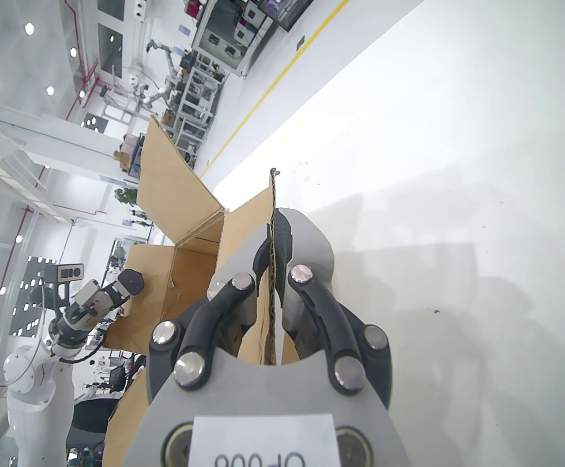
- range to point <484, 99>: 0.18m.
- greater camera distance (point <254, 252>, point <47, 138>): Point <47, 138>.
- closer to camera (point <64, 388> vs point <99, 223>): Point <64, 388>.
